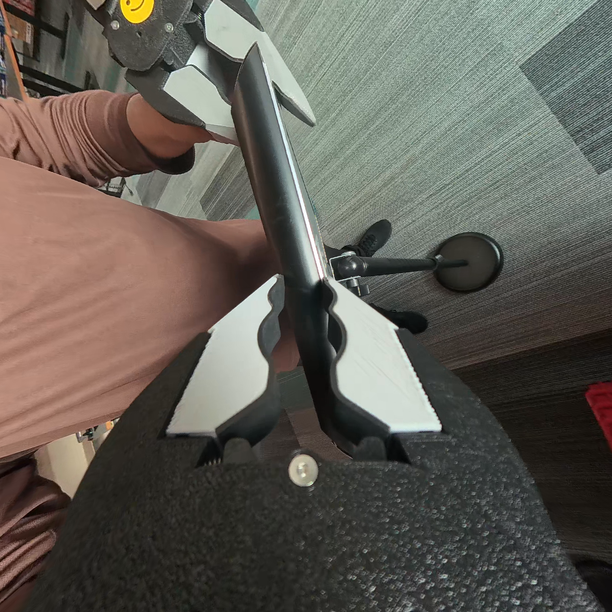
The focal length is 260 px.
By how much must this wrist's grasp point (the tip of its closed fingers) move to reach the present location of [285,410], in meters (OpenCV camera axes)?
(-0.147, 0.761, 1.690)

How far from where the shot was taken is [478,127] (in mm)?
973

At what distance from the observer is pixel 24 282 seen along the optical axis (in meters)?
0.26

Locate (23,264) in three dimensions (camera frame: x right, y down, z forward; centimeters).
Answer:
(-28.9, -4.2, 26.2)

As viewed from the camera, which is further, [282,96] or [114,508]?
[282,96]

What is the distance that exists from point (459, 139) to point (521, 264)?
54.2 cm

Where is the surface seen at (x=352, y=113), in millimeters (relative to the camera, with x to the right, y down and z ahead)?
(226, -944, 1262)

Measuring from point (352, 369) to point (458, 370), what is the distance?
1.26 m

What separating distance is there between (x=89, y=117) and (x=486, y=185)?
1190 mm

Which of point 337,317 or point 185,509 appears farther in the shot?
point 337,317

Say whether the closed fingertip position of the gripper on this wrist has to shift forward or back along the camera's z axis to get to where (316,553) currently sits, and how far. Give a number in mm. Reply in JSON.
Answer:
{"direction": "back", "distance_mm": 112}

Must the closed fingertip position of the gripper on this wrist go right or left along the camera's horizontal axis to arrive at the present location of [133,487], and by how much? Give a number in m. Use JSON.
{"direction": "left", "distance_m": 0.035}

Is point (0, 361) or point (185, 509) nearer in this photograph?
point (185, 509)

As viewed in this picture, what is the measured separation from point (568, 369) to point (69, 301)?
136.7 centimetres

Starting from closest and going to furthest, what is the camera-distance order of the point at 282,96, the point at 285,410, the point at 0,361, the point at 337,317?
the point at 337,317
the point at 282,96
the point at 0,361
the point at 285,410

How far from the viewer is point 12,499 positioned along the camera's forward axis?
0.777 ft

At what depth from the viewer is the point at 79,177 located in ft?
1.28

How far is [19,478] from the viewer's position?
0.26 m

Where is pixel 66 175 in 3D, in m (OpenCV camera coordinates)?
(-0.352, -0.193, 0.378)

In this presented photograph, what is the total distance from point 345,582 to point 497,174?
127.9 cm

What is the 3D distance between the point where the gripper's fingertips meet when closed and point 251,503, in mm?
118

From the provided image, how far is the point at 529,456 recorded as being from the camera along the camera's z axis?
1011 millimetres

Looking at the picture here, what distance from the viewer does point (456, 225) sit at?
1061 mm

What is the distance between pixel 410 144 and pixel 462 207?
1.200ft

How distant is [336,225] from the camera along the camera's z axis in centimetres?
140.1

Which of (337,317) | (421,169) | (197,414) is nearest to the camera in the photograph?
(197,414)

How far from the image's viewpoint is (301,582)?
0.04 meters
